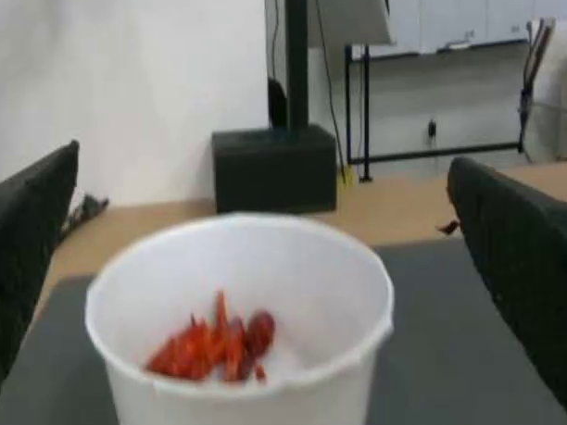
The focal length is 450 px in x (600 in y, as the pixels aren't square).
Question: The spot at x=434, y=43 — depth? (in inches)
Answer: 117.9in

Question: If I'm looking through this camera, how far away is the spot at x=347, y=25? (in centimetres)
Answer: 196.0cm

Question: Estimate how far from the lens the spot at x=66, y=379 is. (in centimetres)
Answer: 41.8cm

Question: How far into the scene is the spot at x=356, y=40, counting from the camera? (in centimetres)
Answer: 197.7cm

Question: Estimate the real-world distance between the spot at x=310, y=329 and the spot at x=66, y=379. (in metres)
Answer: 0.237m

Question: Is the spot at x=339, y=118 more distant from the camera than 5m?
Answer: Nope

